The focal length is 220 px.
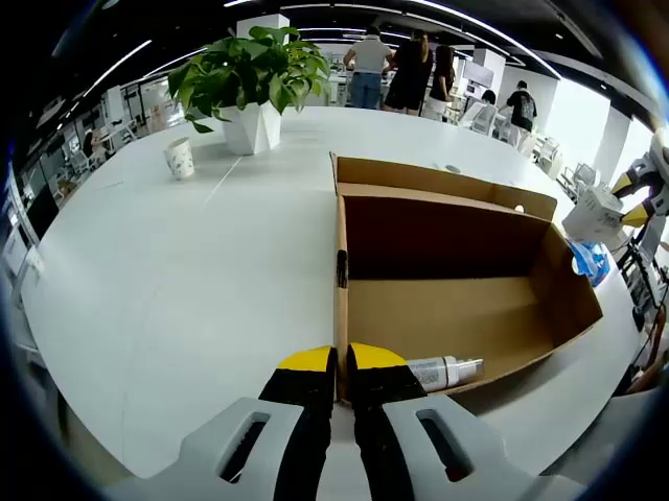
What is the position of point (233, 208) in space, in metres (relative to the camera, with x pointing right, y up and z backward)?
(-0.175, 0.064, -0.321)

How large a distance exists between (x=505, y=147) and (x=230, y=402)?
1.264m

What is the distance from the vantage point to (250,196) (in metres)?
0.343

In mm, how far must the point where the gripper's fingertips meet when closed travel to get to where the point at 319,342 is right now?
78

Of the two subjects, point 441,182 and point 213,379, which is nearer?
point 213,379

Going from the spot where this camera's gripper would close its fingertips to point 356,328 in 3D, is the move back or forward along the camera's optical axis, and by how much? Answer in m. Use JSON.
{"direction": "forward", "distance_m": 0.069}

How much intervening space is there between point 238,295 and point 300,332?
81 millimetres

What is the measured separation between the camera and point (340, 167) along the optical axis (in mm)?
313

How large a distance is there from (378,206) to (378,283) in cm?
8.5

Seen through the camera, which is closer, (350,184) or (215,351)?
(215,351)

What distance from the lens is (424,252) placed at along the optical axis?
0.222 m

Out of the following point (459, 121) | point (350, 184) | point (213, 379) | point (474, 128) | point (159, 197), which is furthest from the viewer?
point (474, 128)

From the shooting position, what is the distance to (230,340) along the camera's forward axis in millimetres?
182

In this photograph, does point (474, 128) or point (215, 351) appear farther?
point (474, 128)

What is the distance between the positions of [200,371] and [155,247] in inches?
8.77

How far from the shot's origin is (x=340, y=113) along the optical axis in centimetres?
78.1

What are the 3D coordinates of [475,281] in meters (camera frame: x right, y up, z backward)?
(0.163, -0.041, -0.232)

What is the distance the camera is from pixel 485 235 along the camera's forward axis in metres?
0.206

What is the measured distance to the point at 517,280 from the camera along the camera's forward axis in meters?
0.238

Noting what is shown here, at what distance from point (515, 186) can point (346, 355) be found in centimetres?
65.1

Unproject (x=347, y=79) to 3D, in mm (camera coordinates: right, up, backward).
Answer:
(72, 2209, -2271)

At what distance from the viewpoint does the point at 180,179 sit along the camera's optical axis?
1.272ft

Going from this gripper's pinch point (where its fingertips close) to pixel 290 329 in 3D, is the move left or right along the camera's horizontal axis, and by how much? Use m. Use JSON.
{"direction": "left", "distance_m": 0.047}

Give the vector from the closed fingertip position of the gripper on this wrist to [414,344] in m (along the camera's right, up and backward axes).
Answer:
(0.070, -0.040, -0.059)

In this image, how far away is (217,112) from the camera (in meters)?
0.333

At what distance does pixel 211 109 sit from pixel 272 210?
284 millimetres

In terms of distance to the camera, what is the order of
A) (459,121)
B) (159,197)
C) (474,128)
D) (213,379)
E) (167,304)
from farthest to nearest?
(474,128)
(459,121)
(159,197)
(167,304)
(213,379)
